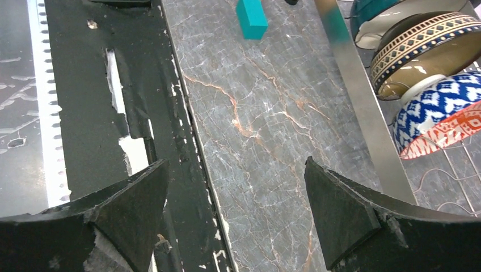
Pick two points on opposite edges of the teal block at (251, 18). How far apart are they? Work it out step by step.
Physical size ~ 3.4 cm
Edge pixels: (239, 22), (265, 15)
Size in the image = sqrt((265 - 239)**2 + (22 - 15)**2) = 27 px
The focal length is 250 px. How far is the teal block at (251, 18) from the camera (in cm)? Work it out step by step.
Depth = focal length * physical size / size in the image = 250 * 3.4 / 27 = 31.5 cm
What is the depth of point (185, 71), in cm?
27.3
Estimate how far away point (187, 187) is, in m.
0.232
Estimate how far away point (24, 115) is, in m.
0.206
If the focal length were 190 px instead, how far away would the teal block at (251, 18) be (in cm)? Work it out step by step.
Depth = focal length * physical size / size in the image = 190 * 3.4 / 27 = 23.9 cm
